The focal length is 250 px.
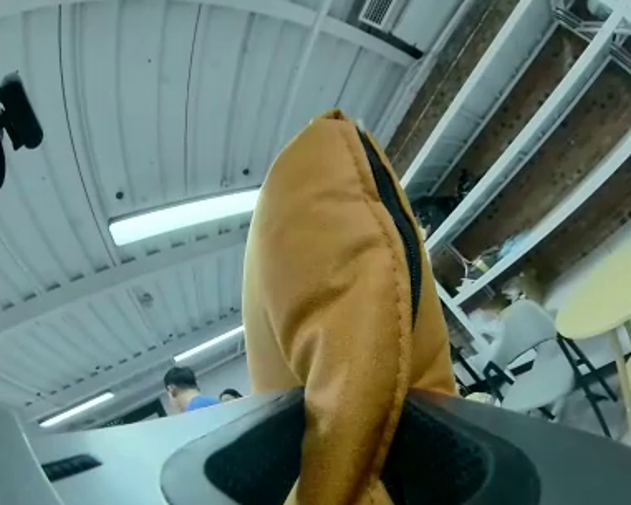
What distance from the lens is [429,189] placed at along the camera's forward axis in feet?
6.701

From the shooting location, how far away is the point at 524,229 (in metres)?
1.546

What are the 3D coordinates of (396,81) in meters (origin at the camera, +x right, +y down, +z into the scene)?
(0.762, -1.729, 2.183)

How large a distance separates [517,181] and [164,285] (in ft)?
11.416

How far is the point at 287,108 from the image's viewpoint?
1.643 metres

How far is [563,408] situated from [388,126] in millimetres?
2630

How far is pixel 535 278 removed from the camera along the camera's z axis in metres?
1.351

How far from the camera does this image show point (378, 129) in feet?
7.407

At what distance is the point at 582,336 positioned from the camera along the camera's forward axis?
1.692 ft

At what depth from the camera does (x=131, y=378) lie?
3.459 meters

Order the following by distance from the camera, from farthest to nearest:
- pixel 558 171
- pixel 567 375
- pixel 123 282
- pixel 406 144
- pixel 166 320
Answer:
pixel 166 320 > pixel 406 144 > pixel 123 282 > pixel 558 171 > pixel 567 375

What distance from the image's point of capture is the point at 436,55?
1651 millimetres

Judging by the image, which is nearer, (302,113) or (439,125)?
(439,125)

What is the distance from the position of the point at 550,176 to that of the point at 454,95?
101.0 centimetres

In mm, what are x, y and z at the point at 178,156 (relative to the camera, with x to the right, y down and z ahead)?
(-996, -690, 1686)

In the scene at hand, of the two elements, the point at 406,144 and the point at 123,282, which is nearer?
the point at 123,282

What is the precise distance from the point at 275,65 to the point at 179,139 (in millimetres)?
830

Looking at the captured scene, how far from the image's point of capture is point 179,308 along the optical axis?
308.6 centimetres

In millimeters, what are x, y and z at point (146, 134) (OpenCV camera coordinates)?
(-1108, -762, 1439)

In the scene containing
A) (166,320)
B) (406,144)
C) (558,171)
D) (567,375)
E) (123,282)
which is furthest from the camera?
(166,320)

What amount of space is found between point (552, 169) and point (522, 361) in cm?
160.1

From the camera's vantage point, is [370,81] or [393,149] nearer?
[370,81]

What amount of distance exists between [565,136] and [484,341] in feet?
5.119
